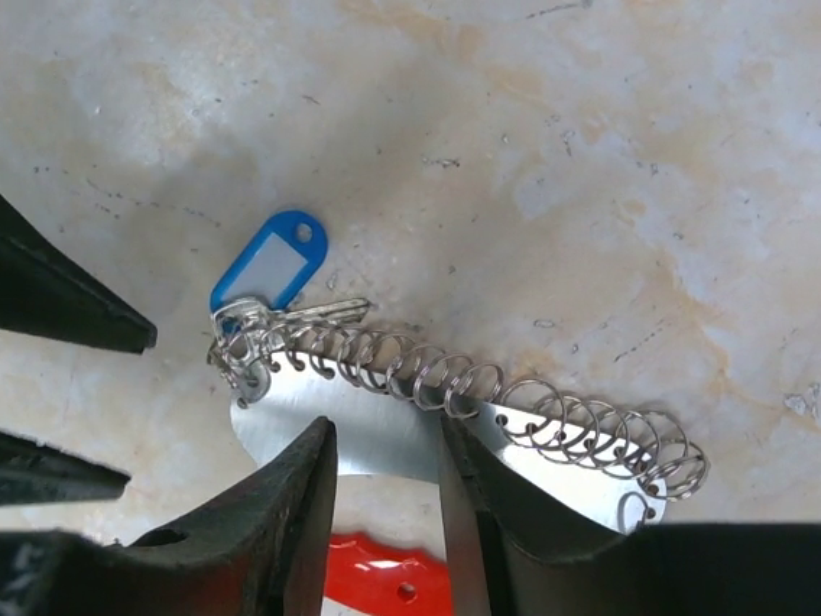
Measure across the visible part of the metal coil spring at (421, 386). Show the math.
True size ≈ 17.3 cm
Endpoints: (215, 331), (708, 463)
Size in the image = √((708 − 215)² + (463 − 331)²) = 510 px
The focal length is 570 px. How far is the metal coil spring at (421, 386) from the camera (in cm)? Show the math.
Depth = focal length × true size ÷ size in the image = 570 × 17.3 ÷ 510 = 19.3 cm
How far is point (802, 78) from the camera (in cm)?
16.5
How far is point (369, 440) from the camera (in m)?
0.20
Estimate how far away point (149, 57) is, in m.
0.18
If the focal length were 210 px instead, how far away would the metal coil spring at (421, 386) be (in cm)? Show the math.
Depth = focal length × true size ÷ size in the image = 210 × 17.3 ÷ 510 = 7.1 cm
